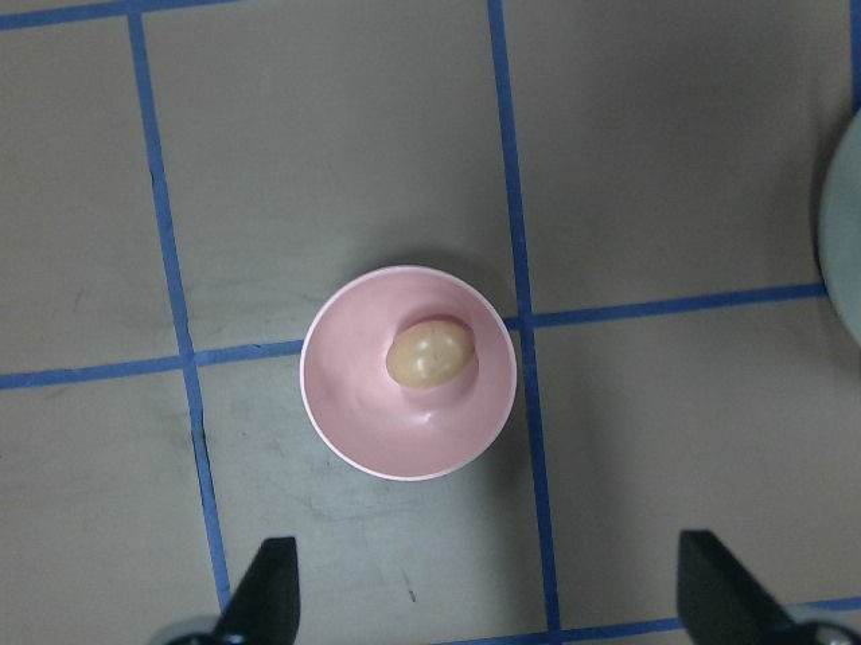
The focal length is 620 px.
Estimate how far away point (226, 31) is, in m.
0.414
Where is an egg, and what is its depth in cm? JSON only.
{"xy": [428, 352], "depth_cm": 40.7}
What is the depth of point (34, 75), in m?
0.417
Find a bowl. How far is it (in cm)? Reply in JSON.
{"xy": [401, 433], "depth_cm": 42.9}
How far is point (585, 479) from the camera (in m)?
0.452
